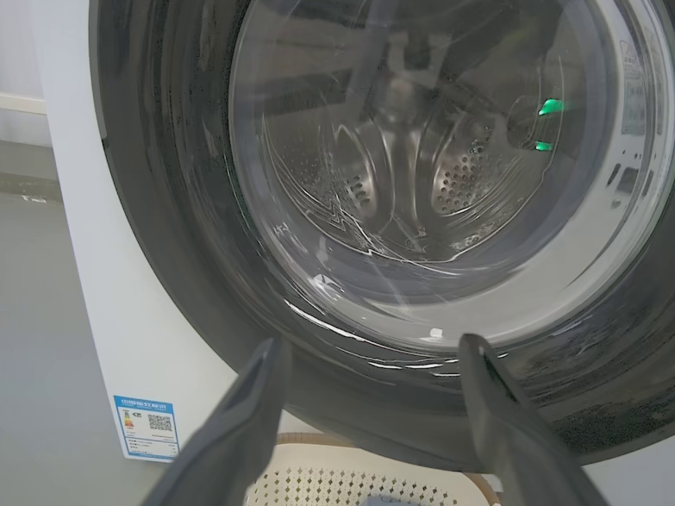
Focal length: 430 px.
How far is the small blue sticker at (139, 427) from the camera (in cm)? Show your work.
True size ~ 6.8 cm
Opposite edges: (119, 425), (176, 432)
Size in the image = sqrt((176 - 119)**2 + (432 - 425)**2) = 57 px
Depth = focal length * true size / size in the image = 430 * 6.8 / 57 = 51.3 cm
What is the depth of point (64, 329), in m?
0.73
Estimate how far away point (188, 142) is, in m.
0.32
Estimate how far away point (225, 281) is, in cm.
37.1
